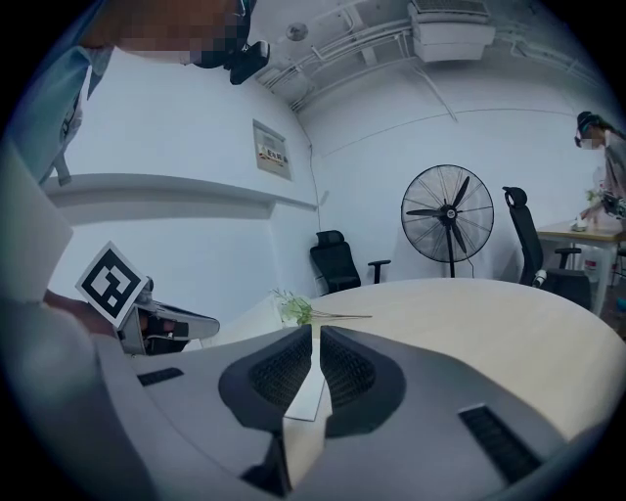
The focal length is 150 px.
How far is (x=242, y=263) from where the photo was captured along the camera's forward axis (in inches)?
38.77

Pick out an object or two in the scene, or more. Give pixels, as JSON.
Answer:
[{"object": "notebook", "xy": [311, 395]}]

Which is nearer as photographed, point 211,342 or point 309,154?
point 211,342

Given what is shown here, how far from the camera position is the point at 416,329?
0.31 m

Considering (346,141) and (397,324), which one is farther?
(346,141)

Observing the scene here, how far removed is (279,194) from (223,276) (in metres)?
0.78

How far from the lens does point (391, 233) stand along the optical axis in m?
1.52

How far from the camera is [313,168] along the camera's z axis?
6.039 ft

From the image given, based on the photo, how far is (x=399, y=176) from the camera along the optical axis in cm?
138.9

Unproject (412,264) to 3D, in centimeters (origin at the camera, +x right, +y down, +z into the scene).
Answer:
(104.9, 16.0, 144.9)

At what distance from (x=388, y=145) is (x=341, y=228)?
3.747ft

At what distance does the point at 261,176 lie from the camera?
1.04 metres

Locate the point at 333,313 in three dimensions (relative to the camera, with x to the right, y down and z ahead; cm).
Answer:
(6.1, 23.9, 52.6)

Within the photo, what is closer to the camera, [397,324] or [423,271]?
[397,324]

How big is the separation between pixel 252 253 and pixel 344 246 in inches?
40.80

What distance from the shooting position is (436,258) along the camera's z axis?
1089mm

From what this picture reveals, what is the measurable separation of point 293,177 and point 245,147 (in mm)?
594

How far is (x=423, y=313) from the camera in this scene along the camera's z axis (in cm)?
36.7
